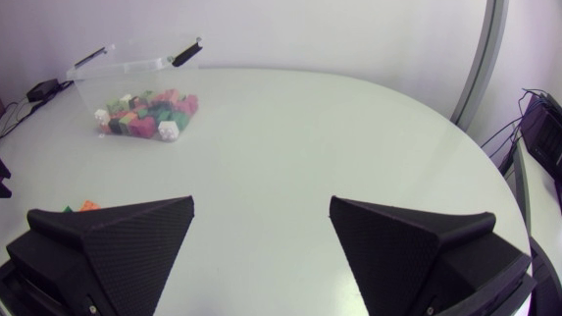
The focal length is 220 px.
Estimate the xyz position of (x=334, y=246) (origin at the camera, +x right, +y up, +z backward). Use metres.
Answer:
(0.073, -0.118, -0.275)

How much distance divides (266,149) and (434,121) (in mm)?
490

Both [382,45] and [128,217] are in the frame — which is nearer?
[128,217]

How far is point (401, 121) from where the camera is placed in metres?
0.506

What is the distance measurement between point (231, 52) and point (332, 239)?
24.82 inches

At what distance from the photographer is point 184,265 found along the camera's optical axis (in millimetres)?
240

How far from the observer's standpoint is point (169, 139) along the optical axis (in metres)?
0.399

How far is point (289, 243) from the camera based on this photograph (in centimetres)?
27.7

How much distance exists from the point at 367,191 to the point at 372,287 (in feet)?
0.974

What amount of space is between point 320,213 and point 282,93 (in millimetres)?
352

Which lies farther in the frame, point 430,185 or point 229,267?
point 430,185

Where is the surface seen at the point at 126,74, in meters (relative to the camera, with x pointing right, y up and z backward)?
(-0.251, 0.135, -0.281)

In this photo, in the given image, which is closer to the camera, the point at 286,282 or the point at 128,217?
the point at 128,217

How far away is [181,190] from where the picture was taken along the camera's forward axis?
32.4 centimetres

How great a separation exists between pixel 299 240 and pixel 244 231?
2.92 inches

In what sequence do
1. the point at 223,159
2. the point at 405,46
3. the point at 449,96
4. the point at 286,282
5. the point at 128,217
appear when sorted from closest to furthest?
the point at 128,217 < the point at 286,282 < the point at 223,159 < the point at 405,46 < the point at 449,96

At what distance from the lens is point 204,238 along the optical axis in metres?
0.271

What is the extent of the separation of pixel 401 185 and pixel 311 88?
363mm

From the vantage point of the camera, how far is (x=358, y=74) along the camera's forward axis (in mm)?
695

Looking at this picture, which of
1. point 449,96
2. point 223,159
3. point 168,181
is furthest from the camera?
point 449,96

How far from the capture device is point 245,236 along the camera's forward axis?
28.1 centimetres

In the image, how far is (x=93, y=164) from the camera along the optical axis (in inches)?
13.40

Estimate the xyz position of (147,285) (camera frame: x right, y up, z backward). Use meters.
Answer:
(-0.045, -0.045, -0.058)
